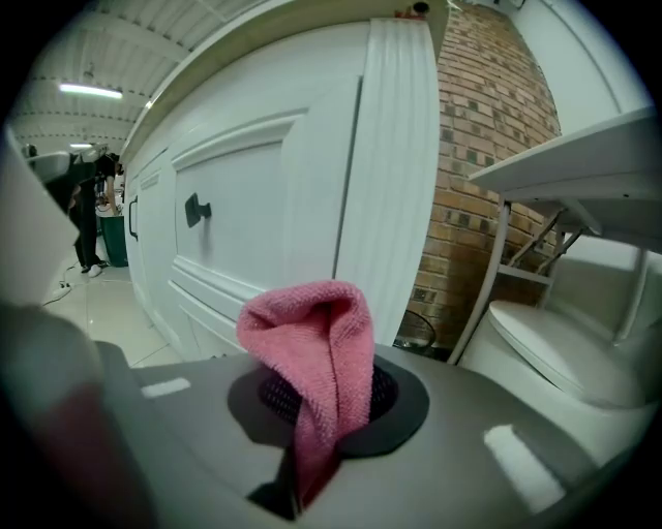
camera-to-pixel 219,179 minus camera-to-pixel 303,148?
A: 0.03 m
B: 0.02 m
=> A
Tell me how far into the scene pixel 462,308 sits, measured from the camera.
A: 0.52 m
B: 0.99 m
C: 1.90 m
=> A
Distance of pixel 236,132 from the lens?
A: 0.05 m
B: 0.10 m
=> B
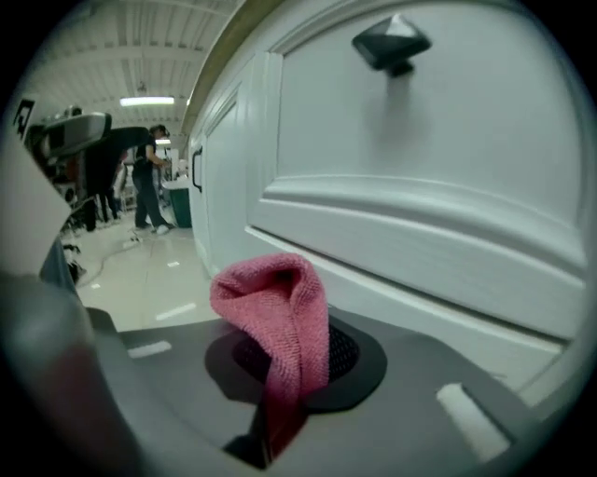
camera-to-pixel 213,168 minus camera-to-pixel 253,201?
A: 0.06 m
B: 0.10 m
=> B
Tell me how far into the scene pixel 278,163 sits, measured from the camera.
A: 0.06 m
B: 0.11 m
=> B
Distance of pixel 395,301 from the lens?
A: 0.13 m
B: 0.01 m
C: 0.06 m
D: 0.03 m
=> C
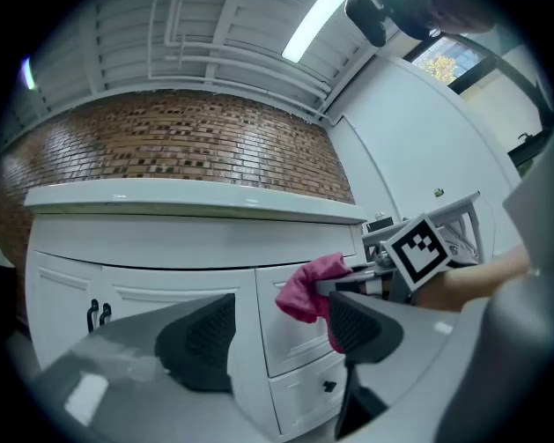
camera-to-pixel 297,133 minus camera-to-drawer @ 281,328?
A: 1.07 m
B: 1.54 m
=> A
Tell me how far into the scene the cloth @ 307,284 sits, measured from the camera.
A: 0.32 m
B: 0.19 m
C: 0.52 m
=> B
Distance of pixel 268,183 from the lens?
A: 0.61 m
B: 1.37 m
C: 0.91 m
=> C
